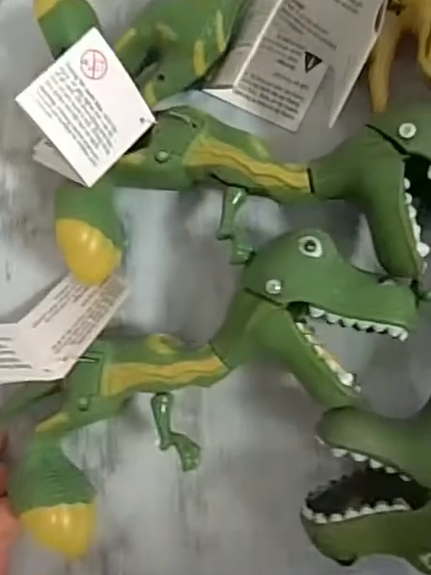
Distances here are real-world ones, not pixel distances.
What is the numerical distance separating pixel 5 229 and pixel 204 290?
0.112 m

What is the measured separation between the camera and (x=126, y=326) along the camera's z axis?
29.4 cm

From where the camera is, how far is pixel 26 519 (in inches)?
10.19

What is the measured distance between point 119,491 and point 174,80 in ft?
0.662

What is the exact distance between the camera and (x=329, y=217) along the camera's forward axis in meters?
0.276

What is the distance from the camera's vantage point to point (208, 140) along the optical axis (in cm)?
25.7

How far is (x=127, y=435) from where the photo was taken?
0.963ft

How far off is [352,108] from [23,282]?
7.44 inches

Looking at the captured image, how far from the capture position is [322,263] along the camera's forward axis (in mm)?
234

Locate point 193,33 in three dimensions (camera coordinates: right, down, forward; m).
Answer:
(-0.010, -0.112, 0.249)

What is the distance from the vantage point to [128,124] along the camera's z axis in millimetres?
257

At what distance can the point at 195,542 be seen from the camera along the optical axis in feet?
0.948

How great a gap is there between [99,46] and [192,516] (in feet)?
0.730

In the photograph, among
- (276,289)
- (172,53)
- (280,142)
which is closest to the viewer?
(276,289)

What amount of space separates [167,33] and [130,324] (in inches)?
5.51

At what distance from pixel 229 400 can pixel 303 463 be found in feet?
0.150

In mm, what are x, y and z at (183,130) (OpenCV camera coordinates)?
(-14, -72, 259)

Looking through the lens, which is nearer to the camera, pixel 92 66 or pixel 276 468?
pixel 92 66

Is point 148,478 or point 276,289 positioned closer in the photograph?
point 276,289

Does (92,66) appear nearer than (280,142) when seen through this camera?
Yes

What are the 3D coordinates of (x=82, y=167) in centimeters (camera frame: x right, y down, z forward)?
(-5.8, -5.2, 25.0)

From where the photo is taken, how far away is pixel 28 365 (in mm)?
259

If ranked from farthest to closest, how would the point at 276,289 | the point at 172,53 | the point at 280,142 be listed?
the point at 280,142 > the point at 172,53 > the point at 276,289
